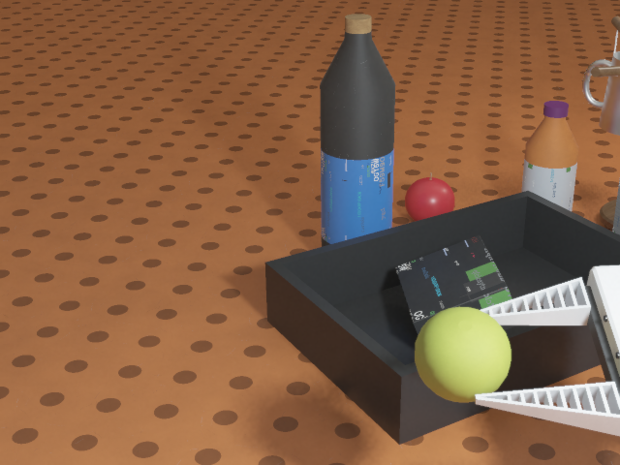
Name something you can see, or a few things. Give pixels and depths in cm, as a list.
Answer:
- mug (611,96): 132.9 cm
- box (451,281): 102.9 cm

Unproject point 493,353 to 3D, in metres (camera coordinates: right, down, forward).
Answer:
(0.126, 0.083, 0.660)

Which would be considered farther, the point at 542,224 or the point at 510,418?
the point at 542,224

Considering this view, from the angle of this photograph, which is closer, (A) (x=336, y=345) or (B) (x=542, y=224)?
(A) (x=336, y=345)

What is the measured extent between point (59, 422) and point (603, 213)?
77.5 cm

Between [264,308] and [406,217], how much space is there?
0.310 m

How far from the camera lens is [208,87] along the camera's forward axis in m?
1.902

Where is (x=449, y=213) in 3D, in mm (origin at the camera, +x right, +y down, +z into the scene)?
(169, -23, 1165)

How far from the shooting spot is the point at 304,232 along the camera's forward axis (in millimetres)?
1294

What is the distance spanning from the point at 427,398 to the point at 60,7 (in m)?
2.024

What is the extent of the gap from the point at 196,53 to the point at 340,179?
3.616ft

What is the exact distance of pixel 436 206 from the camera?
4.180ft

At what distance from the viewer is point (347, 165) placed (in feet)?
3.656

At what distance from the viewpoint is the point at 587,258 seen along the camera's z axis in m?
1.140

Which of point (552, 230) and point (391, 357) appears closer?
point (391, 357)

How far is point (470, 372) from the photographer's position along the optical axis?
65.6 centimetres

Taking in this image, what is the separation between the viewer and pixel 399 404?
86.6cm

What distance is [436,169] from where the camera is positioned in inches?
58.91
